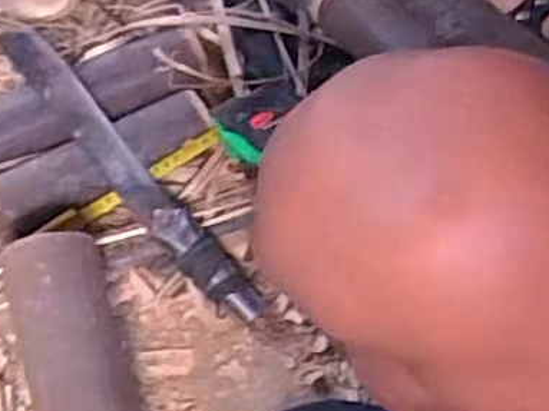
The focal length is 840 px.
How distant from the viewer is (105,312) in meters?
0.63

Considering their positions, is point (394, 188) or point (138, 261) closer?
point (394, 188)

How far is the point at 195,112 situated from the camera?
744 mm

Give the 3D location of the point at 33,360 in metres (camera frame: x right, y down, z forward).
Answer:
(-0.172, 0.111, 0.597)

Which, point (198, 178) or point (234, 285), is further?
point (198, 178)

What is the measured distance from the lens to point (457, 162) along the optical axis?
9.37 inches

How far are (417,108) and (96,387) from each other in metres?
0.42

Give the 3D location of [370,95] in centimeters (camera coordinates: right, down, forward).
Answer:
(2.9, -3.3, 25.5)

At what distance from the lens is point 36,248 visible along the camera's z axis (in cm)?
62.7

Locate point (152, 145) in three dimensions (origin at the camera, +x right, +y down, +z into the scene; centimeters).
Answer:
(-10.8, -5.3, 74.9)

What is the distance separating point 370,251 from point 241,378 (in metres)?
0.48

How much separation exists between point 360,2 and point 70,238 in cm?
32.3

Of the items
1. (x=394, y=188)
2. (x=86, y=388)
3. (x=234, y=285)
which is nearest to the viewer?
(x=394, y=188)

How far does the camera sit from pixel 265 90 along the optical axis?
739 millimetres

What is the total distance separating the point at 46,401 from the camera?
1.910ft

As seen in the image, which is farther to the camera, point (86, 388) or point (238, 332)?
point (238, 332)

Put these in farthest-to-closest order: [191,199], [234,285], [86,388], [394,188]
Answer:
[191,199]
[234,285]
[86,388]
[394,188]

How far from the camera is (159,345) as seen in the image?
2.359 feet

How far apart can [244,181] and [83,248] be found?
0.593 ft

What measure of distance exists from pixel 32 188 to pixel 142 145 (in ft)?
0.34

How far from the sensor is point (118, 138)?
2.387 feet

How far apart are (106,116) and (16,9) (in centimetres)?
15.8

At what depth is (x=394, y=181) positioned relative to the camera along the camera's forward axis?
0.799ft
